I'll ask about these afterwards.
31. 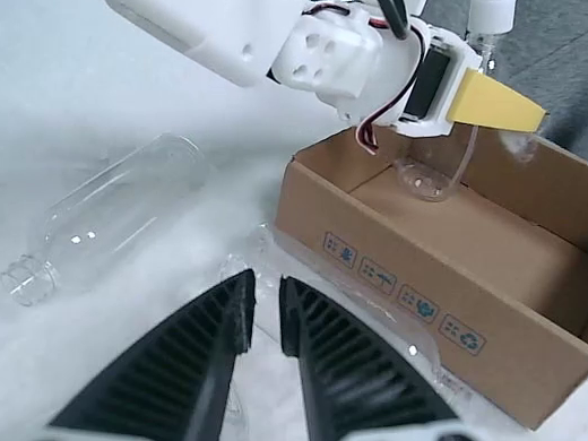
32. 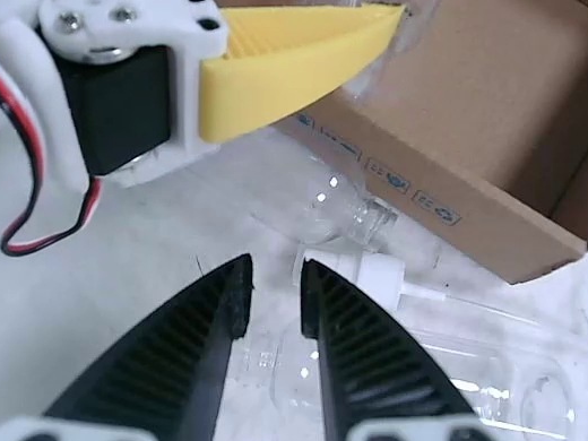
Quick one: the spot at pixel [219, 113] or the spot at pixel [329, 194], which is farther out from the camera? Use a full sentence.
Of the spot at pixel [329, 194] and the spot at pixel [219, 113], the more remote from the camera is the spot at pixel [329, 194].
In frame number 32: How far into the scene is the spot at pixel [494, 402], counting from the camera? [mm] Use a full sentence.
The photo places the spot at pixel [494, 402] at a depth of 204 mm.
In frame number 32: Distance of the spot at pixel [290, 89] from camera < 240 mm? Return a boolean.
true
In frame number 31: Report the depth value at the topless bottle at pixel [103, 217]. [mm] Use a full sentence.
The z-distance from the camera to the topless bottle at pixel [103, 217] is 275 mm.
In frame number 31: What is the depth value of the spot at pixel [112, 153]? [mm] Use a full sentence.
Looking through the camera, the spot at pixel [112, 153] is about 319 mm away.
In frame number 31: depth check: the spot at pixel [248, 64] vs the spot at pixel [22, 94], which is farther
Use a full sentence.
Checking the spot at pixel [248, 64] against the spot at pixel [22, 94], the farther from the camera turns out to be the spot at pixel [22, 94].
